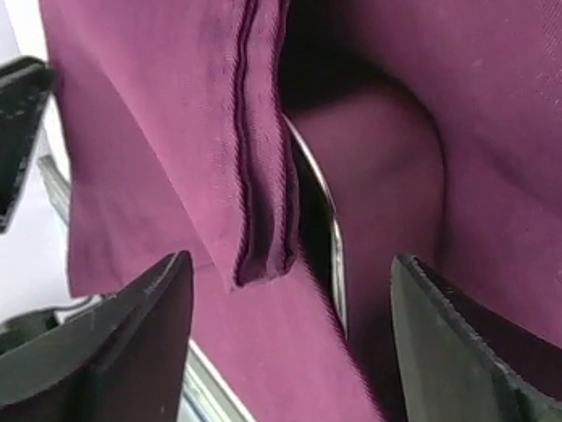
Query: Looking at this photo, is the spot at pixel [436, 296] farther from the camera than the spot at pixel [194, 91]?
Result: no
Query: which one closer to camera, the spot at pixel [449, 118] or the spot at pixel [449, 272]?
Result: the spot at pixel [449, 118]
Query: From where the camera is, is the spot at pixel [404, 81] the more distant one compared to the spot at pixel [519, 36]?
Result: yes
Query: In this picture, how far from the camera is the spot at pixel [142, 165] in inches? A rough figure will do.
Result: 12 inches
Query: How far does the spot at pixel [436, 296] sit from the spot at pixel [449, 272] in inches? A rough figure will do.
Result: 4 inches
